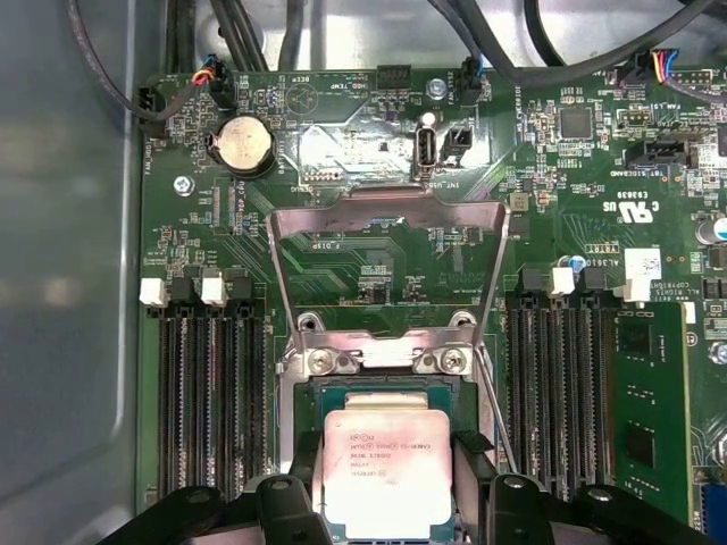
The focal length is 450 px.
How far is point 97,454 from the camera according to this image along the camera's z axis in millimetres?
143

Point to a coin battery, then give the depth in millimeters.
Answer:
(241,147), 162 millimeters

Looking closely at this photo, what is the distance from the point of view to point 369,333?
0.525ft

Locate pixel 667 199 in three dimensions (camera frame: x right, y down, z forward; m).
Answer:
(0.113, -0.029, 0.164)

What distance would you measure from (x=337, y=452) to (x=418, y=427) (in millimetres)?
29

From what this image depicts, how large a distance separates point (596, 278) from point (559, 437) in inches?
2.27

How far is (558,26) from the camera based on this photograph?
18.3 centimetres

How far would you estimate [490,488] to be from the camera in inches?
4.35

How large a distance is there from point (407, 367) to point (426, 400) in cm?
1.3

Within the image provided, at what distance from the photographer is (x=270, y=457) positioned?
16.0cm

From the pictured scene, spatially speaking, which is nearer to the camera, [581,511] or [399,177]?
[581,511]

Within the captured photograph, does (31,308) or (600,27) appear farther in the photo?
(600,27)

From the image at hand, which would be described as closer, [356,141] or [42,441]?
[42,441]

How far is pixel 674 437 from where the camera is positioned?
129 millimetres

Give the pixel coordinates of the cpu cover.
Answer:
(389, 204)

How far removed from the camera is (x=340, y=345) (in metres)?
0.159

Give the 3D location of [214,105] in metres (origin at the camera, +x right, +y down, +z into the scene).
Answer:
(-0.055, -0.065, 0.170)

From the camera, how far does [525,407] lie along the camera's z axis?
0.159 meters

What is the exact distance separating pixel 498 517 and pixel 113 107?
0.554ft
